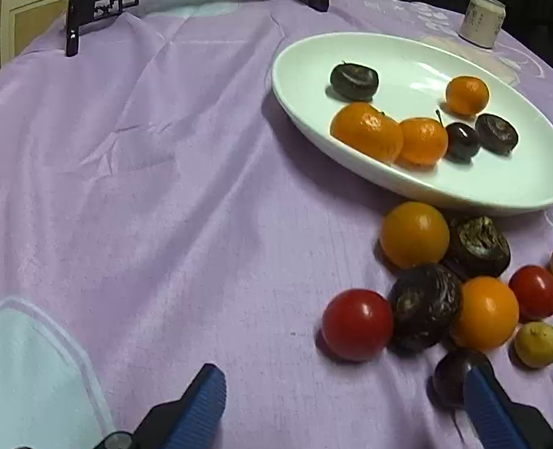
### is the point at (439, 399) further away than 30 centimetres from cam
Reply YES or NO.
NO

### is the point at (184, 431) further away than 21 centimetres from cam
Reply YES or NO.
NO

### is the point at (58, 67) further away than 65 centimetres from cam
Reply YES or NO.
NO

